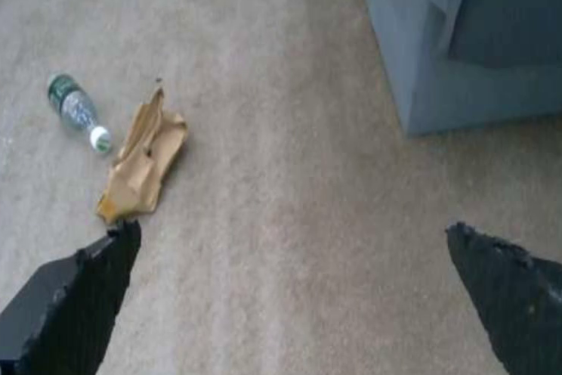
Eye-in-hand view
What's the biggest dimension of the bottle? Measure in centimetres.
16.0 cm
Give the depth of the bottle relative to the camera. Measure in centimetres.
65.4 cm
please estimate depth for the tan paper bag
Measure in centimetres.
59.5 cm
